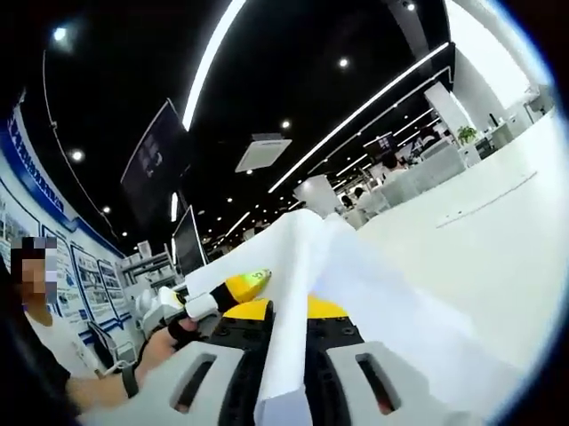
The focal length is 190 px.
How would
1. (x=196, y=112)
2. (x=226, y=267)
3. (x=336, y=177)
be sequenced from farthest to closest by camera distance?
1. (x=336, y=177)
2. (x=196, y=112)
3. (x=226, y=267)

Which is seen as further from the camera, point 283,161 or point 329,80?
point 283,161

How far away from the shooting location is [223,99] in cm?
220.4

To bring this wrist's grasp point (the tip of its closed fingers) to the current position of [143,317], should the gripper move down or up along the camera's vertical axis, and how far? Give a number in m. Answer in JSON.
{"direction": "down", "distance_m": 0.081}

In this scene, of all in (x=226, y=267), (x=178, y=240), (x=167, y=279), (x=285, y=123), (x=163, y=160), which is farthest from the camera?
(x=167, y=279)

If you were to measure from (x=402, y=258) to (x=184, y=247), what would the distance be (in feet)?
2.565

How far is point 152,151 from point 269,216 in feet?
18.334

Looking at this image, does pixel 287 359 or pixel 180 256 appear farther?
pixel 180 256

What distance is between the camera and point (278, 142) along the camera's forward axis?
3287mm

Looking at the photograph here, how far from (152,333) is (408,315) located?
11.68 inches

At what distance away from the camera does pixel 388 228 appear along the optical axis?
592 mm

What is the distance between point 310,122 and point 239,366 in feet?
13.769

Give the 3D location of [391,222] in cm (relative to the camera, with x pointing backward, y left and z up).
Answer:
(-65.1, -41.8, -2.7)

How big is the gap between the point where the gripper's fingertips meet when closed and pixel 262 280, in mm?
79

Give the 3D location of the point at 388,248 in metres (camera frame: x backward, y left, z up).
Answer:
(-0.397, -0.250, -0.078)

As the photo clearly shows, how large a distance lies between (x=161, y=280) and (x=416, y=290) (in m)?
5.138

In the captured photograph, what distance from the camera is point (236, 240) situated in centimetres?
670.9

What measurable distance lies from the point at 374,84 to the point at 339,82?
3.364 ft

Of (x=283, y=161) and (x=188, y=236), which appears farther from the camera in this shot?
(x=283, y=161)

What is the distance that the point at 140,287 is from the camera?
3.200 m

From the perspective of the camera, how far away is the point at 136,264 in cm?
345.4

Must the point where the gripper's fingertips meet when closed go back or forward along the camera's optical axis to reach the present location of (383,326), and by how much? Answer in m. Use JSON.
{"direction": "forward", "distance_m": 0.023}

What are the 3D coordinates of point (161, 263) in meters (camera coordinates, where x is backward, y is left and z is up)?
(-4.067, 3.265, -1.263)

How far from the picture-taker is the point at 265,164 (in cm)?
389.0

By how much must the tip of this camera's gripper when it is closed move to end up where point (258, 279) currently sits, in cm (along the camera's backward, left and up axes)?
(-6.8, 4.0, -1.4)

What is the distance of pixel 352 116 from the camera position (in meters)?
3.651

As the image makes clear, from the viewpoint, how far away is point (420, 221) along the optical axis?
0.424 m
